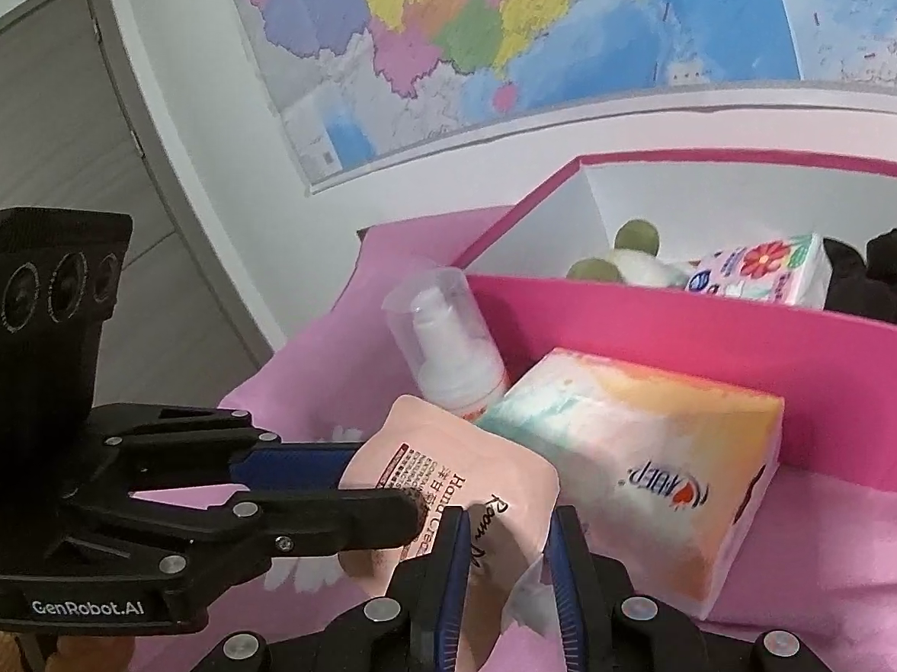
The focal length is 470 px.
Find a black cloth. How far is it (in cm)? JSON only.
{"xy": [889, 276], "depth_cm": 16.5}
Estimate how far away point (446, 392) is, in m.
0.222
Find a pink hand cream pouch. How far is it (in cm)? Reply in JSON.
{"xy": [447, 459], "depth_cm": 13.6}
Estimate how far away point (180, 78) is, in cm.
76.2
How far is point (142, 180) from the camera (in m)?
0.951
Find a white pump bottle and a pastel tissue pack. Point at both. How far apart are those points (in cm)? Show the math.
White pump bottle: pixel (447, 345), depth ≈ 21.4 cm
Pastel tissue pack: pixel (645, 444), depth ≈ 17.1 cm
Gap in the image plane ≈ 9.0 cm
Depth gap = 21.4 - 17.1 = 4.3 cm
Straight-line distance = sqrt(gap in the image plane^2 + depth gap^2) = sqrt(9.0^2 + 4.3^2) = 10.0 cm
